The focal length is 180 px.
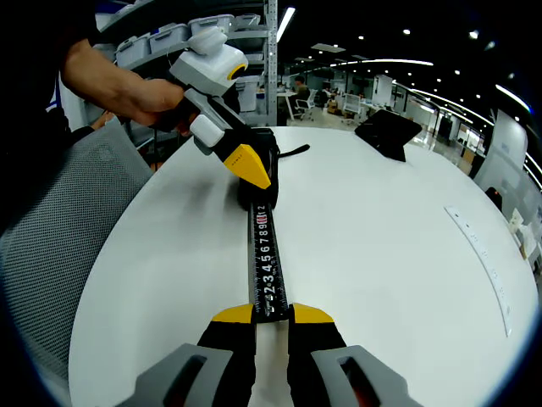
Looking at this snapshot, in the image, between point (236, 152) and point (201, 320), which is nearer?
point (201, 320)

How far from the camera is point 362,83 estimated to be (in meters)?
3.913

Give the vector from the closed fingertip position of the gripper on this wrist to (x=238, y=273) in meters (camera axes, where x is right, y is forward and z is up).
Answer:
(-0.036, 0.026, 0.010)

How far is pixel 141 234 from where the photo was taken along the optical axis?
7.19 inches

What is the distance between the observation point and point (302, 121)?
354.3 centimetres

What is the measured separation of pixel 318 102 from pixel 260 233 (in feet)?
17.295

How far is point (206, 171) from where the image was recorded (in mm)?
304

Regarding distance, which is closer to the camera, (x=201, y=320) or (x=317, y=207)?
(x=201, y=320)

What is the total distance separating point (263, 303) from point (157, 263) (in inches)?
4.78

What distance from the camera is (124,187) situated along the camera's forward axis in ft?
0.811

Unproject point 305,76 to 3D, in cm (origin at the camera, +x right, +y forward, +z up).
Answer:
(95.7, 419.1, 422.6)

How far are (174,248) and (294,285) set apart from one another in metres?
0.129

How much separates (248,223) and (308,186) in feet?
0.388

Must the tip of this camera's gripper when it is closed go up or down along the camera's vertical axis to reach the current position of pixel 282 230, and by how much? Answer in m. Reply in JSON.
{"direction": "up", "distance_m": 0.046}

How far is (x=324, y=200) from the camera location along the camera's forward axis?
23.4 centimetres

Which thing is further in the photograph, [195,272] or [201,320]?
[195,272]

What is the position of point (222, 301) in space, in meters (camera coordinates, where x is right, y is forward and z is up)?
(-0.042, 0.131, -0.070)

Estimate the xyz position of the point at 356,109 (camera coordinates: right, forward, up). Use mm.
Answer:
(2154, 3743, 2774)

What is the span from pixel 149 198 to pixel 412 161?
649 mm

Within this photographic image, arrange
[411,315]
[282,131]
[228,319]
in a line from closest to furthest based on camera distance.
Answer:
[228,319] → [411,315] → [282,131]

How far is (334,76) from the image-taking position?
4034 millimetres

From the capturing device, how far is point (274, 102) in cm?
86.2

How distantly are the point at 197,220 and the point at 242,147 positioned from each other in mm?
103

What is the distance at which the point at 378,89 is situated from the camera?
11.937 feet

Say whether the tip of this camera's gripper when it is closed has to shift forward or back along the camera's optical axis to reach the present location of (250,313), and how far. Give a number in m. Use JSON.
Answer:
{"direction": "back", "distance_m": 0.037}

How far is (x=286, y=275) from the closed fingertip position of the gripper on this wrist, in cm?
2.9

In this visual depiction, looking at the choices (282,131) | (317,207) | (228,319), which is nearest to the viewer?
(228,319)
